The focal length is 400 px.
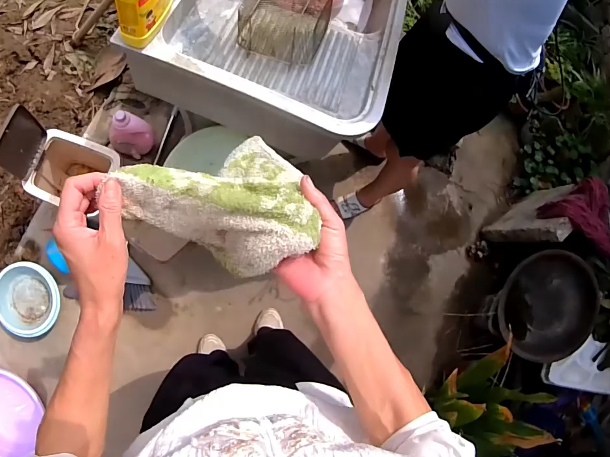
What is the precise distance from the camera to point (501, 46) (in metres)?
0.697

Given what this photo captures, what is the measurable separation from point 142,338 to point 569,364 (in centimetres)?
172.1

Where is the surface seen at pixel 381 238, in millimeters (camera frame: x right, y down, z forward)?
(323, 46, 1672)

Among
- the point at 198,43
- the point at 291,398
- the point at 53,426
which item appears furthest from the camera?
the point at 198,43

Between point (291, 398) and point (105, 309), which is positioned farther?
point (291, 398)

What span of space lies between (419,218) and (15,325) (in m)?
1.662

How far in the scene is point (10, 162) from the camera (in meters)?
0.839

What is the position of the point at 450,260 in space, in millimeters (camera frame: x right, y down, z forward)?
(650, 152, 1699)

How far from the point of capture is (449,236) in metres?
1.744

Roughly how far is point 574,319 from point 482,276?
53.0 centimetres

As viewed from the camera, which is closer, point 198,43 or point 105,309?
point 105,309

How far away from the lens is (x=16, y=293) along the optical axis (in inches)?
46.02

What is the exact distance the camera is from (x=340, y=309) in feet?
1.280

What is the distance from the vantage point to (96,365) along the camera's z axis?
1.035 feet

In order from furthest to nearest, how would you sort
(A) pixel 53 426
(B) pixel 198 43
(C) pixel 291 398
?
(B) pixel 198 43 > (C) pixel 291 398 > (A) pixel 53 426

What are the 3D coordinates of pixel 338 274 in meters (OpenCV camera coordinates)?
(0.034, 0.046, 0.399)

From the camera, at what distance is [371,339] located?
393 millimetres

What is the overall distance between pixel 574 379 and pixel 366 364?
149.3cm

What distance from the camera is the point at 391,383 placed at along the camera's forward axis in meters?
0.391

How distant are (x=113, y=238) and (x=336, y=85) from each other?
644 mm

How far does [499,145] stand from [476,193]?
0.347 m

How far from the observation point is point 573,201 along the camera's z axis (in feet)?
4.308

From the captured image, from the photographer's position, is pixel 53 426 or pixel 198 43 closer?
pixel 53 426
